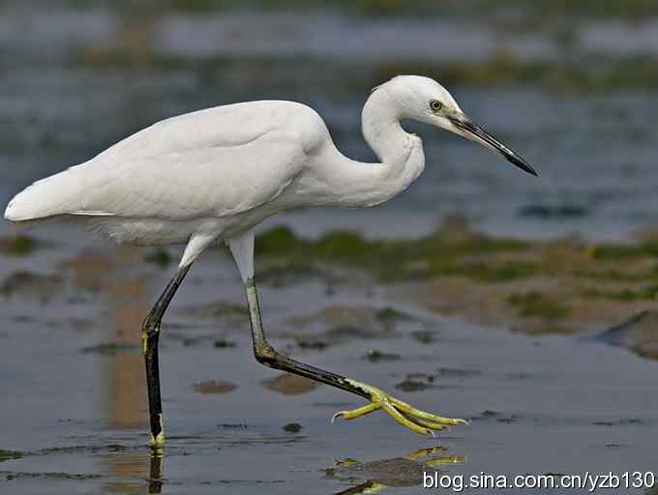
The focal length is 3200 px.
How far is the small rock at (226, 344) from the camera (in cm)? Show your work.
Endpoints: (214, 343), (235, 343)
Physical span ~ 13.7 cm
Span in pixels = 235 - 214 = 21 px
Depth = focal length * physical span / span in pixels = 3200 * 13.7 / 21 = 2087.6 cm
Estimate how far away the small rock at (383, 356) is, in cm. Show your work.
Endpoints: (364, 353), (400, 358)
Physical span ~ 22.0 cm
Span in pixels = sqrt((400 - 364)**2 + (358 - 353)**2) = 36 px
Depth = focal length * physical span / span in pixels = 3200 * 22.0 / 36 = 1955.6 cm
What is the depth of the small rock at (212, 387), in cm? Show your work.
Endpoints: (193, 387), (236, 386)
Physical span ~ 24.8 cm
Span in pixels = sqrt((236 - 193)**2 + (387 - 386)**2) = 43 px
Depth = focal length * physical span / span in pixels = 3200 * 24.8 / 43 = 1845.6 cm
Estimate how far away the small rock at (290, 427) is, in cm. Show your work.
Endpoints: (282, 428), (302, 428)
Physical span ~ 10.3 cm
Span in pixels = 302 - 282 = 20 px
Depth = focal length * physical span / span in pixels = 3200 * 10.3 / 20 = 1648.0 cm
